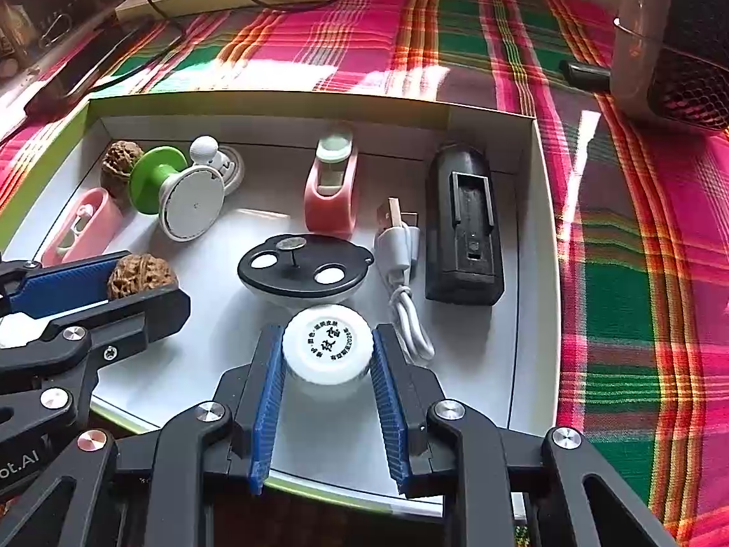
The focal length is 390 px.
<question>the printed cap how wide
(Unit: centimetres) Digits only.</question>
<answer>2.6</answer>
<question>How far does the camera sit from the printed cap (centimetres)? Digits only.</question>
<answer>11.1</answer>
